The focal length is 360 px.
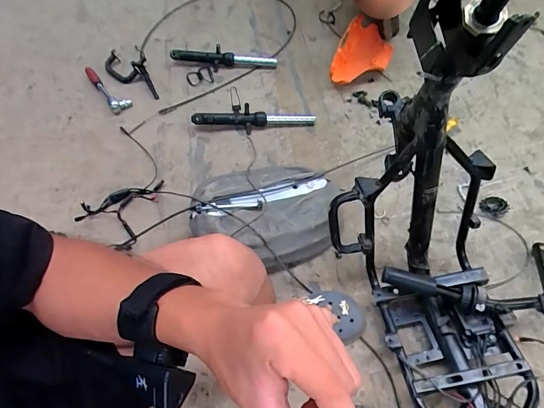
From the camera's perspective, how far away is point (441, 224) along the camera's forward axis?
0.889m

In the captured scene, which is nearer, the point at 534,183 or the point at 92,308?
the point at 92,308

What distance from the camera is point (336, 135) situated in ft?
3.265

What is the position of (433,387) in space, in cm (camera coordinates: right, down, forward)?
(28.3, 32.2, 63.9)

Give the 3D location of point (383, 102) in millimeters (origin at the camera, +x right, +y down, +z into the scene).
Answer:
(215, -196, 702)

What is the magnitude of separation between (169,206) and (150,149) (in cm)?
20.0

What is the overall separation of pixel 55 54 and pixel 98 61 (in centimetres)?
17.4

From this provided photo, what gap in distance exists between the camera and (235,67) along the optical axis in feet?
3.542

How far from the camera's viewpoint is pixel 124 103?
3.388 ft

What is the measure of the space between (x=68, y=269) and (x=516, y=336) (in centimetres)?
82.8

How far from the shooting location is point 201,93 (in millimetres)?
1050

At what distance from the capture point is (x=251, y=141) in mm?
988

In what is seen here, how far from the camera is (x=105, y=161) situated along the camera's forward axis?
974 mm

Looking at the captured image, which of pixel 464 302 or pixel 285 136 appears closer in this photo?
pixel 464 302

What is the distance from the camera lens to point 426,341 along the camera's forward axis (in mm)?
739

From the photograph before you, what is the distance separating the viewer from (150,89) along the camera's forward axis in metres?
1.046

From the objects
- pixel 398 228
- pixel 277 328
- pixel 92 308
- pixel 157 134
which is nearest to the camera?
pixel 277 328

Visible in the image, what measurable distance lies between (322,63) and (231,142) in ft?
1.251

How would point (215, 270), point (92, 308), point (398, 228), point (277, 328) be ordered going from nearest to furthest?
point (277, 328) → point (92, 308) → point (215, 270) → point (398, 228)

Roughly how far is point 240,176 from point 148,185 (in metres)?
0.245

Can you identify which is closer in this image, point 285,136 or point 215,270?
point 215,270

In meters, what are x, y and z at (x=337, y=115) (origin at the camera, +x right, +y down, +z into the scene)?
(0.188, -0.252, 1.039)

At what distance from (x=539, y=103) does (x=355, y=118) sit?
0.559 m
